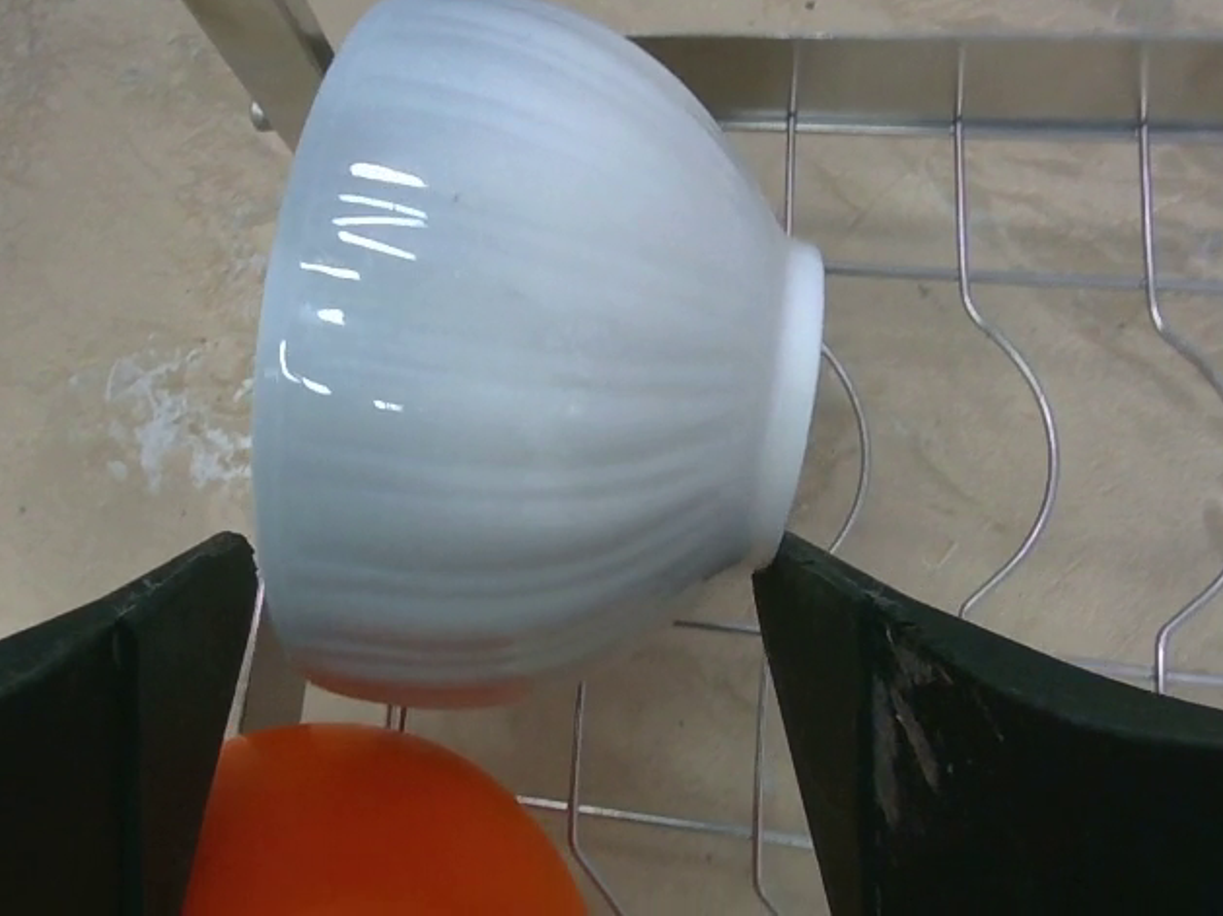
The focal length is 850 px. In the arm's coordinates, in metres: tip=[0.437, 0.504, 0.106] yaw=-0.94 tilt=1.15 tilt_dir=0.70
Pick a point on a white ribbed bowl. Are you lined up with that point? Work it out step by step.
White ribbed bowl: pixel (547, 292)
Where the gripper would land if it went straight down: (504, 549)
Gap right in the image ≈ 0.015 m
Gap up in the image ≈ 0.022 m
Image right, in the arm's axes = (cos(yaw), sin(yaw)) = (cos(-0.94), sin(-0.94)) = (0.590, -0.808)
Image up, in the arm's axes = (-sin(yaw), cos(yaw)) = (0.808, 0.590)
Move = gap right × image right + gap up × image up = 0.015 × (0.590, -0.808) + 0.022 × (0.808, 0.590) = (0.027, 0.001) m
Target = tip + move = (0.437, 0.504) + (0.027, 0.001) = (0.464, 0.505) m
Distance to move = √(0.027² + 0.001²) = 0.027 m
Lined up (within 0.02 m)? 0.027 ≥ 0.02, so no
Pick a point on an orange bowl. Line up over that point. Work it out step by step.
Orange bowl: pixel (362, 827)
Where the gripper would land if it went straight down: (504, 549)
Gap right in the image ≈ -0.019 m
Gap up in the image ≈ -0.044 m
Image right, in the arm's axes = (cos(yaw), sin(yaw)) = (cos(-0.94), sin(-0.94)) = (0.590, -0.808)
Image up, in the arm's axes = (-sin(yaw), cos(yaw)) = (0.808, 0.590)
Move = gap right × image right + gap up × image up = -0.019 × (0.590, -0.808) + (-0.044) × (0.808, 0.590) = (-0.047, -0.011) m
Target = tip + move = (0.437, 0.504) + (-0.047, -0.011) = (0.390, 0.493) m
Distance to move = √((-0.047)² + (-0.011)²) = 0.048 m
Lined up to begin with (within 0.02 m)? 0.048 ≥ 0.02, so no
